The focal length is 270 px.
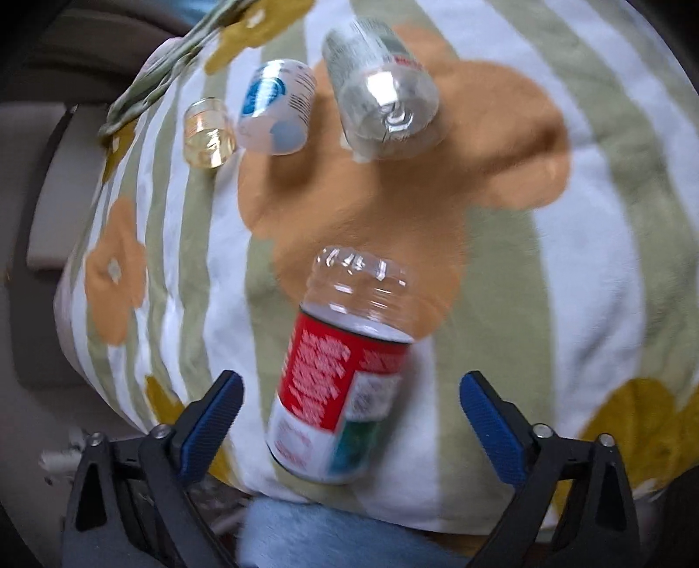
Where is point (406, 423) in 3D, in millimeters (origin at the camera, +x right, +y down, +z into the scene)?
(35, 76, 147)

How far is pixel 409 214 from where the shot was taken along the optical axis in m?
0.151

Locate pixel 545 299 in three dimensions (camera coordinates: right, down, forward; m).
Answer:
(0.102, 0.001, 0.113)

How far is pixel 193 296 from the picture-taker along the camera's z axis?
258 mm

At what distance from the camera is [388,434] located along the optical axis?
0.500 feet

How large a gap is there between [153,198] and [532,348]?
51.9 centimetres

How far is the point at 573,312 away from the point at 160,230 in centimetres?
46.5

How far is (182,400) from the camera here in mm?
266

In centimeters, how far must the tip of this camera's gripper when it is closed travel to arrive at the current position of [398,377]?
2.4

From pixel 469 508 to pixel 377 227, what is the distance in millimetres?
198

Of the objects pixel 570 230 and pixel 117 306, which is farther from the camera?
pixel 117 306

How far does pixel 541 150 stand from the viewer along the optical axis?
0.110 metres

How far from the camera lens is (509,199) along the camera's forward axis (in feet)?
0.403

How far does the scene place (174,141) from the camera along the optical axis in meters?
0.319

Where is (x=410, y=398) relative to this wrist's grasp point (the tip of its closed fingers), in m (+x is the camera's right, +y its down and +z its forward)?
(0.035, 0.023, 0.018)

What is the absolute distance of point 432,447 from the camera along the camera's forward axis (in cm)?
13.8

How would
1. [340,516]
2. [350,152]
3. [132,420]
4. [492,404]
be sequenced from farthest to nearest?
1. [132,420]
2. [340,516]
3. [350,152]
4. [492,404]

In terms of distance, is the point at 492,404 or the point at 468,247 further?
the point at 468,247

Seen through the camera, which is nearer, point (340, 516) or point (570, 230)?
point (570, 230)

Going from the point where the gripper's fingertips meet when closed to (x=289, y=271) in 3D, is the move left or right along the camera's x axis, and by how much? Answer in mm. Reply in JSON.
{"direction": "left", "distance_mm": 43}

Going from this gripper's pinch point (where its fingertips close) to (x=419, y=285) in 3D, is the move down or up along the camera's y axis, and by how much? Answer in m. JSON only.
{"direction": "up", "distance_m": 0.044}

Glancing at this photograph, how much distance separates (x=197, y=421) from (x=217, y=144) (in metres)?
0.278

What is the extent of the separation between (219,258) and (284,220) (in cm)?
8.8

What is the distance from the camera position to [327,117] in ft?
0.598

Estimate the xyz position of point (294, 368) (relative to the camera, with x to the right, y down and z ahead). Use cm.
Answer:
(-2.6, 3.4, 12.4)

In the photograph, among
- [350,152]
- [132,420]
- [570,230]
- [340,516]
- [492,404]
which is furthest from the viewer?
[132,420]

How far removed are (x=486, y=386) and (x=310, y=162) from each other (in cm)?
18.9
